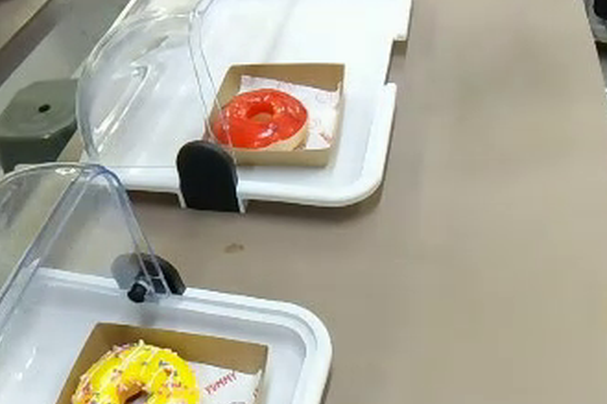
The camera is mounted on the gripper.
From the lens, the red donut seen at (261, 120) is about 65 cm away.
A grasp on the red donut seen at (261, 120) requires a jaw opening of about 8 cm.
